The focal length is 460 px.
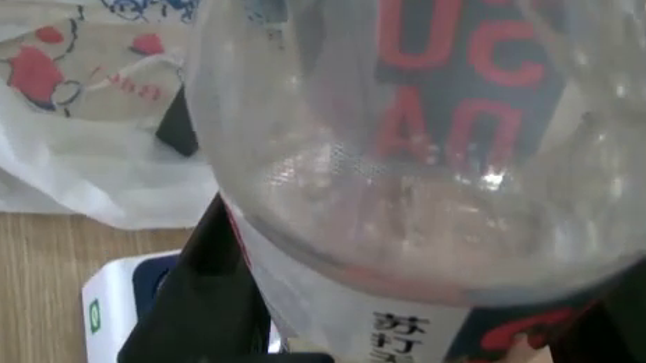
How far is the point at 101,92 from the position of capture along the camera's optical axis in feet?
1.209

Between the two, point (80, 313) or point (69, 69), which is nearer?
point (80, 313)

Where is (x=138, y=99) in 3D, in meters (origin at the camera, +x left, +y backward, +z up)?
(0.151, -0.385, 0.068)

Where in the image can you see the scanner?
(131, 326)

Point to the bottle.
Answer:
(468, 130)

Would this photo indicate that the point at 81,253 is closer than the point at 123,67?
Yes

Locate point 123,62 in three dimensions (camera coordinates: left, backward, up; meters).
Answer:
(0.166, -0.390, 0.100)

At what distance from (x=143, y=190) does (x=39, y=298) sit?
8.9 cm

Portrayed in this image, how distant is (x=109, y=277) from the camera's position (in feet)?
0.870

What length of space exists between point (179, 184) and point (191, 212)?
0.036m

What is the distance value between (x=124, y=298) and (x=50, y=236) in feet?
0.278

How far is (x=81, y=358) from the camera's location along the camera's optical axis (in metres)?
0.284

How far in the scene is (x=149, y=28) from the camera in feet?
1.305

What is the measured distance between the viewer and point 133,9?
1.259 feet

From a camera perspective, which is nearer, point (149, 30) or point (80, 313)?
point (80, 313)

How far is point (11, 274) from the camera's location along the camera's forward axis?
0.931ft

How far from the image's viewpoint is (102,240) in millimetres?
319

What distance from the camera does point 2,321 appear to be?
27.2cm

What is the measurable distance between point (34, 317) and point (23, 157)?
0.093m
